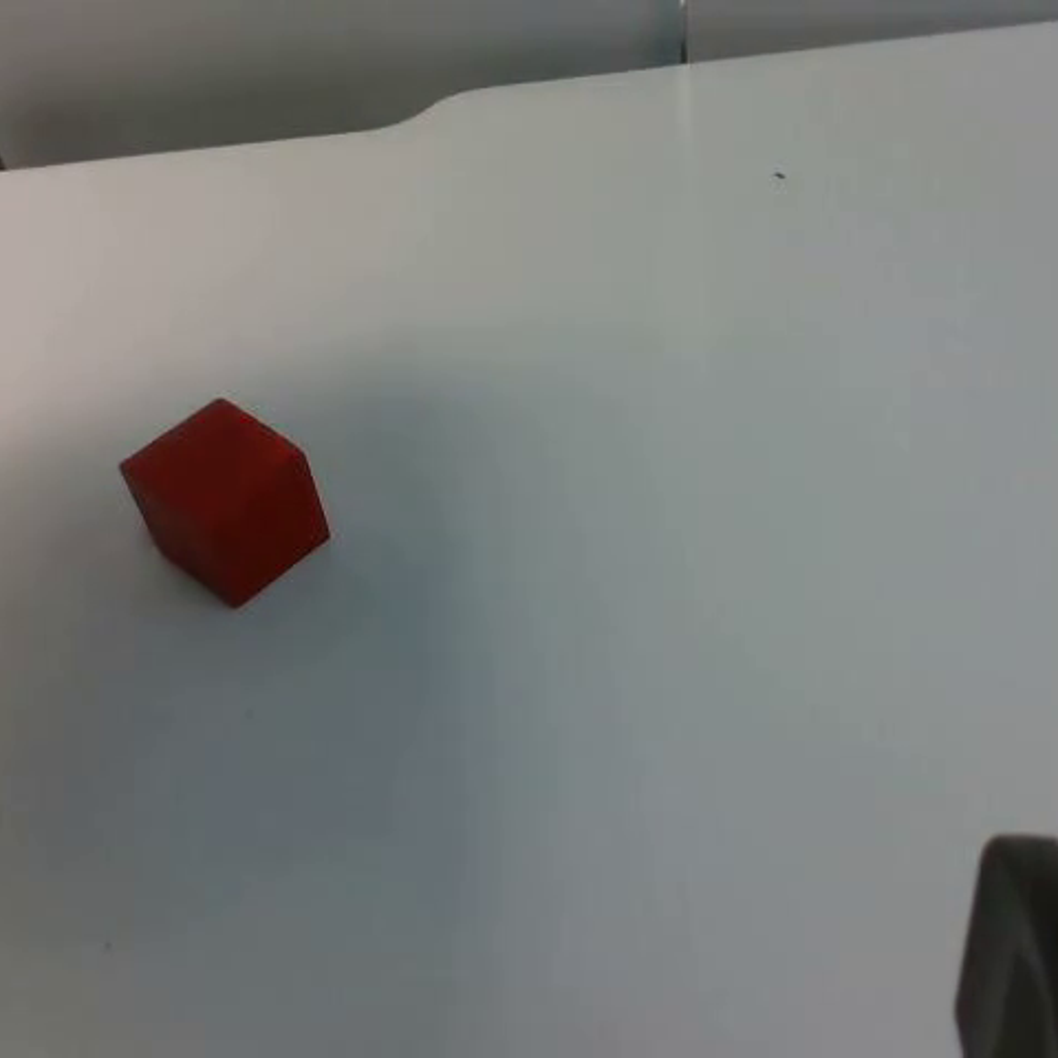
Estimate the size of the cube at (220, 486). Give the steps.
Actual size ≈ 6.8 cm
Edge pixels: (178, 426), (282, 573)
Apparent size = √((282 - 178)² + (573 - 426)²) = 180 px
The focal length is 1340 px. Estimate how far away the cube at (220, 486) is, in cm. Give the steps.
Distance from the camera = focal length × actual size / apparent size = 1340 × 6.8 / 180 = 50.6 cm
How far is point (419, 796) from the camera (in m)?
0.456
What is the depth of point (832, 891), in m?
0.422
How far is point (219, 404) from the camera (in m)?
0.520
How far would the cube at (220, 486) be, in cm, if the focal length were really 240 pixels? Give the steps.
Distance from the camera = focal length × actual size / apparent size = 240 × 6.8 / 180 = 9.1 cm
